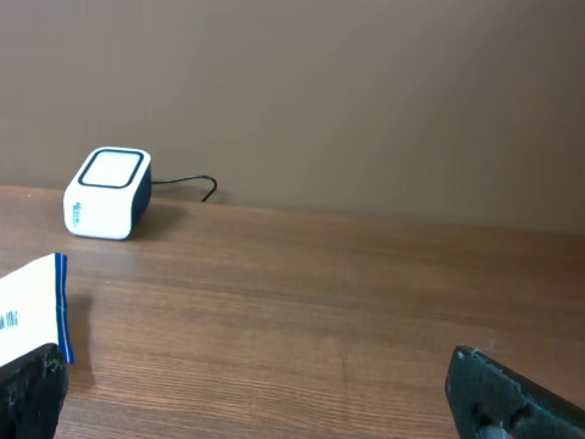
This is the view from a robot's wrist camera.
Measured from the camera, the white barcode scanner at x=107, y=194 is 49.4cm away.
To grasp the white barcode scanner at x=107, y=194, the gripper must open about 10.6cm.
